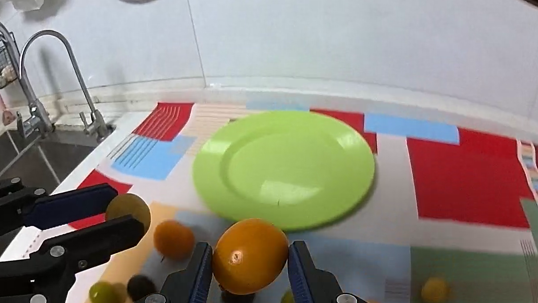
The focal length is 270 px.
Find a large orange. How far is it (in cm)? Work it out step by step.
Pixel: (251, 251)
Edges: (219, 238), (278, 275)
Span in pixels = √((278 − 219)² + (275 − 238)²) = 70 px
Physical span ≈ 3.0 cm
Depth = focal length × physical span ÷ span in pixels = 270 × 3.0 ÷ 70 = 11.6 cm
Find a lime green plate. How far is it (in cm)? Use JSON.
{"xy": [294, 169], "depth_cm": 32.6}
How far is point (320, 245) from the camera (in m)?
0.247
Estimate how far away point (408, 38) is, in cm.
29.9
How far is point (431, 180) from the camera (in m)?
0.285
